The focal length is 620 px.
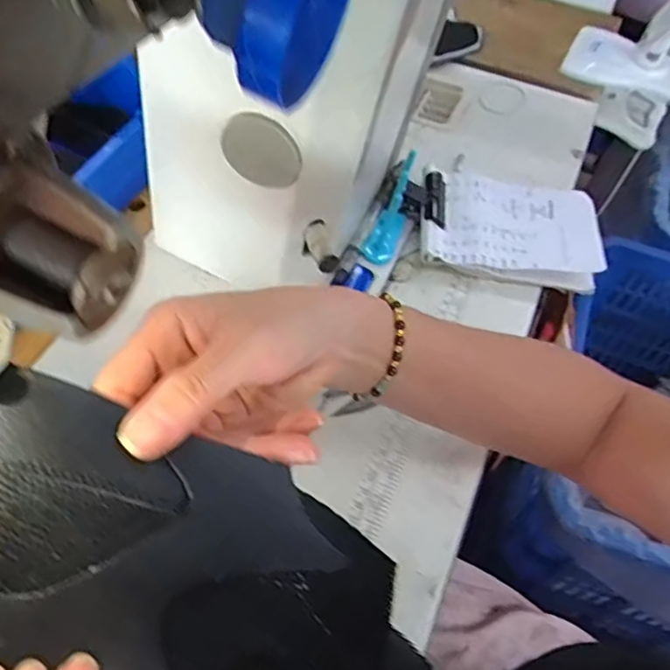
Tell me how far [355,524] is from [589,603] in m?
0.523

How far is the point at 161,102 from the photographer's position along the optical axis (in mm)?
357

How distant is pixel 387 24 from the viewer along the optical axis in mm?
288

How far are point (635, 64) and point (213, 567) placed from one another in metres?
0.727

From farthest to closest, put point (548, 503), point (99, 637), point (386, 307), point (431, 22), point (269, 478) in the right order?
point (548, 503) > point (431, 22) > point (386, 307) > point (269, 478) > point (99, 637)

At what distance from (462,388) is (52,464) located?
208 mm

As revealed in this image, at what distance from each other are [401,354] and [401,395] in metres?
0.030

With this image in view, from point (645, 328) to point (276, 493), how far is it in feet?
2.851

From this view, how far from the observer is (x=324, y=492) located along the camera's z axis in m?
0.392

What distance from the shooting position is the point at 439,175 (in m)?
0.551

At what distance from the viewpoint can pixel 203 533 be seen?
20.8 cm

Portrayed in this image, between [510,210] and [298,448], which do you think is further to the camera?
[510,210]

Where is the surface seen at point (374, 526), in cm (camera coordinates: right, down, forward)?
(2.5, 11.8, 38.5)

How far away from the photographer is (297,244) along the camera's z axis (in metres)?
0.414

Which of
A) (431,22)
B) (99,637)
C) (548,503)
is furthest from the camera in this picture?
(548,503)

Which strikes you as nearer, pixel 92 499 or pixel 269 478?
pixel 92 499

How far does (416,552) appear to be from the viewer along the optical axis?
376 mm

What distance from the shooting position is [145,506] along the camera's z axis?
205mm

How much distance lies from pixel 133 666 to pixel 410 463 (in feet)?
0.826

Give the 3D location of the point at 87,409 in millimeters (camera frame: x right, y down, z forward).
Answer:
(-83, 25, 209)

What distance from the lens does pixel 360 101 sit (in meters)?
0.322

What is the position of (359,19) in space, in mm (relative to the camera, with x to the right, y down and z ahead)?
(11, -145, 287)

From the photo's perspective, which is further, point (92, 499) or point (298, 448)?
point (298, 448)
